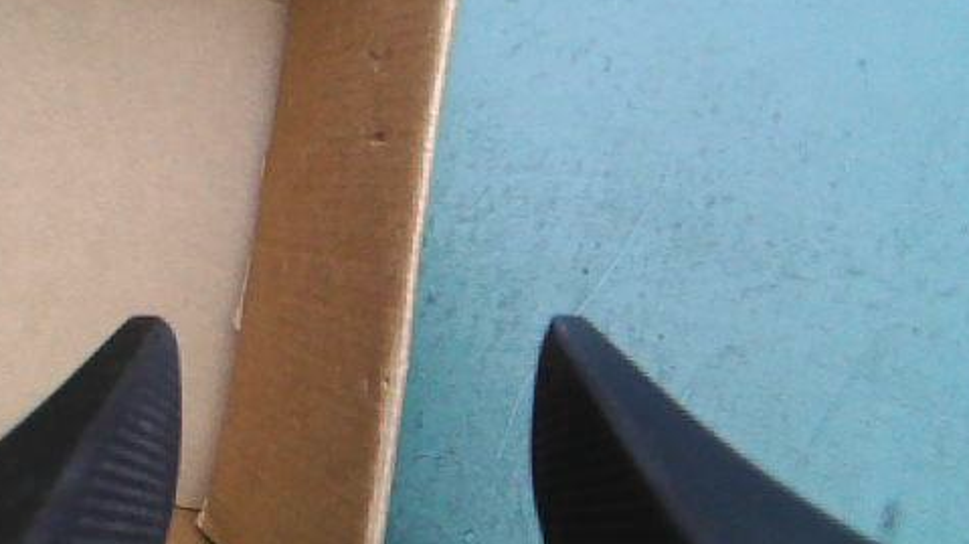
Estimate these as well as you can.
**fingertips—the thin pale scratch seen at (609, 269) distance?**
Around 226 millimetres, I'd say.

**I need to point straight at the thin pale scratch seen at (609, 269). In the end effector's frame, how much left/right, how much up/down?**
Go 87 millimetres right and 88 millimetres down.

